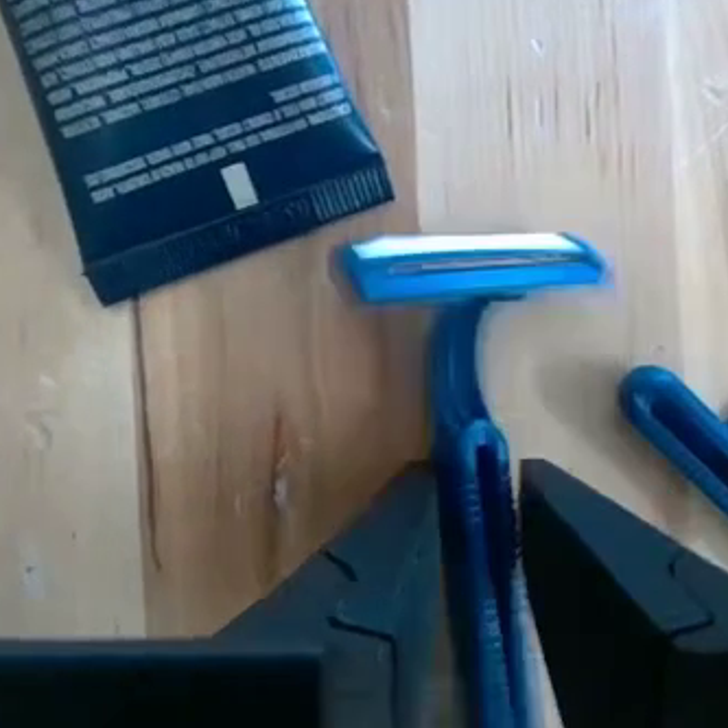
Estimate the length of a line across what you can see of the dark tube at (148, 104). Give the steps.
Real size ≈ 4.0 cm
Edge pixels: (47, 138), (328, 46)
Apparent size = sqrt((328 - 47)^2 + (138 - 46)^2) = 296 px
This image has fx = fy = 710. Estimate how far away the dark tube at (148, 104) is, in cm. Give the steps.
Depth = focal length * real size / apparent size = 710 * 4.0 / 296 = 9.6 cm
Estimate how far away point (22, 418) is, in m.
0.100
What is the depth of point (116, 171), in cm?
9.4
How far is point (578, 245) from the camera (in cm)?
11.1
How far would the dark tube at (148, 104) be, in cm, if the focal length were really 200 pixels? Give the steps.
Depth = focal length * real size / apparent size = 200 * 4.0 / 296 = 2.7 cm
